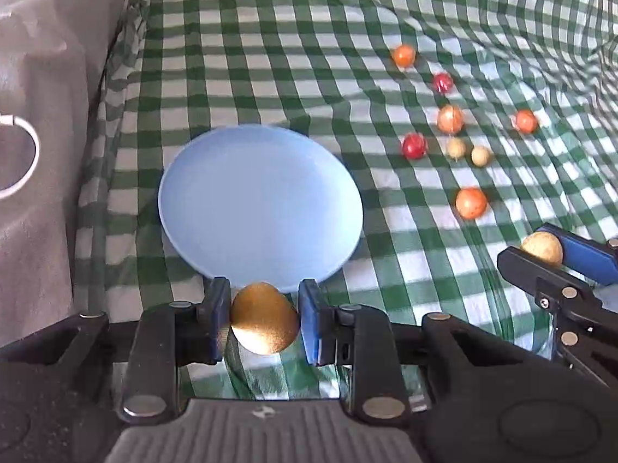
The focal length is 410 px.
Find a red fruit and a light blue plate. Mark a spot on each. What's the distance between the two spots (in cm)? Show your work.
Red fruit: pixel (413, 146), depth ≈ 48.1 cm
Light blue plate: pixel (252, 203), depth ≈ 41.0 cm
Difference in the image plane ≈ 20.8 cm
Depth difference = 48.1 - 41.0 = 7.1 cm
Distance = √(difference in the image plane² + depth difference²) = √(20.8² + 7.1²) = 22.0 cm
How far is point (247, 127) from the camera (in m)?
0.448
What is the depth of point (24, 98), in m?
0.280
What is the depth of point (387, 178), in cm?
46.4
